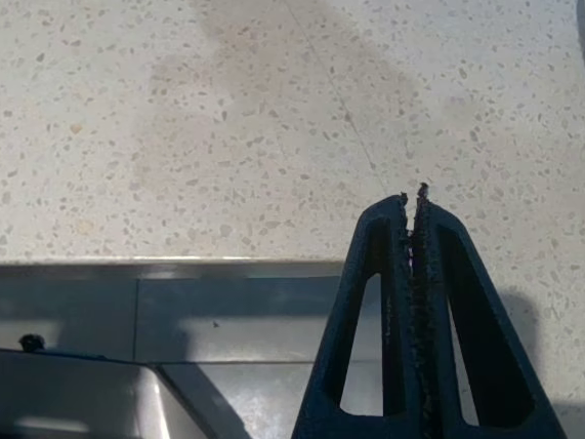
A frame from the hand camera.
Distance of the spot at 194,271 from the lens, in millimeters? 296 mm
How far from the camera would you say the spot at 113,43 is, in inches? 12.4 in
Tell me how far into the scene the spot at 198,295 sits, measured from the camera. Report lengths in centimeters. 111.3 cm
